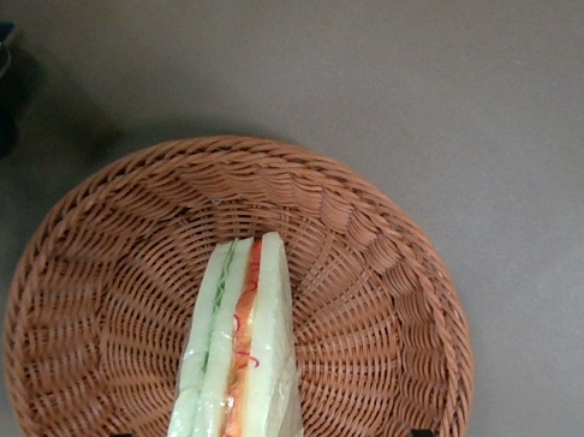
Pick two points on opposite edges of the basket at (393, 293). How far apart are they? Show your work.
Physical size ≈ 28.9 cm
Opposite edges: (4, 351), (471, 351)
Size in pixels = 471 - 4 = 467 px
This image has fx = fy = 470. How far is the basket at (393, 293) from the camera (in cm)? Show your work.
Distance = focal length × physical size / size in pixels = 470 × 28.9 / 467 = 29.1 cm
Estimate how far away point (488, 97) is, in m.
0.295
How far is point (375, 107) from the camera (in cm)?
30.0
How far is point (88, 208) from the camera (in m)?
0.267
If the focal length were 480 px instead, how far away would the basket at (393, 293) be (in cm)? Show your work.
Distance = focal length × physical size / size in pixels = 480 × 28.9 / 467 = 29.7 cm
